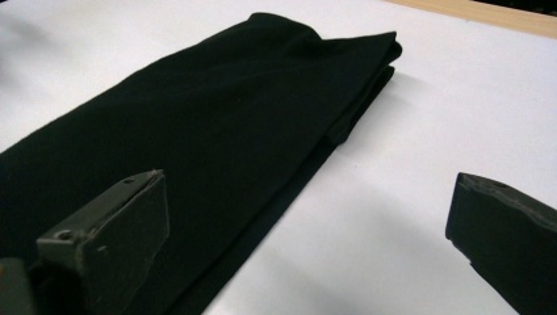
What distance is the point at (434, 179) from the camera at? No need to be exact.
The point at (434, 179) sits about 20 cm away.
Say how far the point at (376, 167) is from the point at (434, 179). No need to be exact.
4 cm or so.
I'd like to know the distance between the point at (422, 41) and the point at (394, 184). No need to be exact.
Straight line: 19 cm.
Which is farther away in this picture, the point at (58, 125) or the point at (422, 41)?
The farther one is the point at (422, 41).
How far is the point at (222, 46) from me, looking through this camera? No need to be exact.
Roughly 28 cm from the viewpoint.
